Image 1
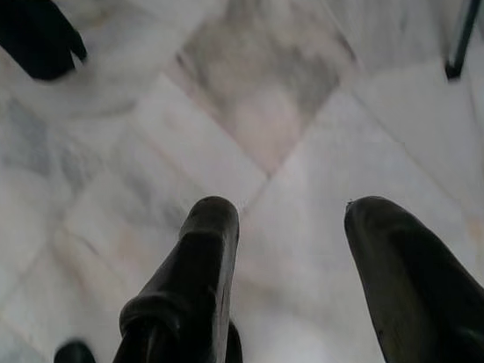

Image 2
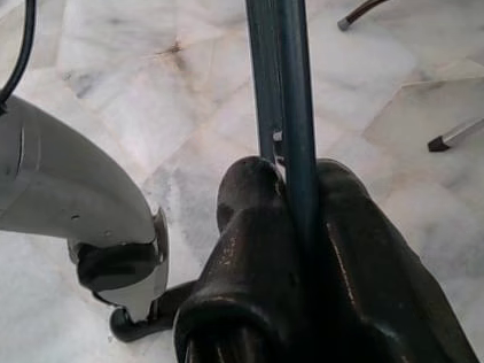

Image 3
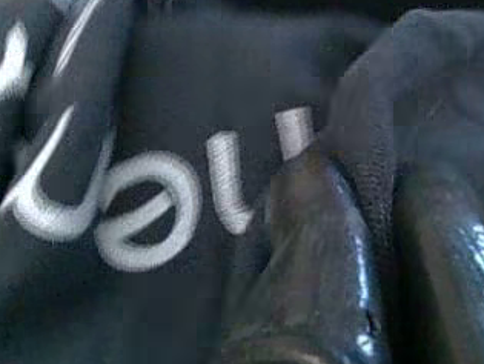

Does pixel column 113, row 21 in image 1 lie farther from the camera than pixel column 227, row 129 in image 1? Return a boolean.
True

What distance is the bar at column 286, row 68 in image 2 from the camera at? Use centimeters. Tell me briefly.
That's 7.3 cm.

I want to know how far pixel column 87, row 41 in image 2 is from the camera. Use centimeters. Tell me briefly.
Its depth is about 116.1 cm.

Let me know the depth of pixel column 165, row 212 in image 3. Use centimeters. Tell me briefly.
11.6 cm.

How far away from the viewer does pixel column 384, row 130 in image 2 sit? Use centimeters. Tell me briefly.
The camera is 92.2 cm from pixel column 384, row 130 in image 2.

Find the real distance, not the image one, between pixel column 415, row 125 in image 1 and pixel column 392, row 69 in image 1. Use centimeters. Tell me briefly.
It's about 11.8 cm.

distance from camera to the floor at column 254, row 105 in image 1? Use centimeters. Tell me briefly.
About 68.8 cm.

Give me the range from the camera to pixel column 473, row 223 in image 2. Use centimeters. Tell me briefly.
Estimated at 80.9 cm.

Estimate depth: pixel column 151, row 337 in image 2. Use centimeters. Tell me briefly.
I'd estimate 76.6 cm.

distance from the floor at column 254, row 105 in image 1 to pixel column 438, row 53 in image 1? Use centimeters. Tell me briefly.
About 36.9 cm, straight-line.

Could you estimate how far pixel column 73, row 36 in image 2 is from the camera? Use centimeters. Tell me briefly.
About 117.8 cm.

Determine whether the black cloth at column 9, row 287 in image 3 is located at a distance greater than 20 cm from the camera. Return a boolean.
False

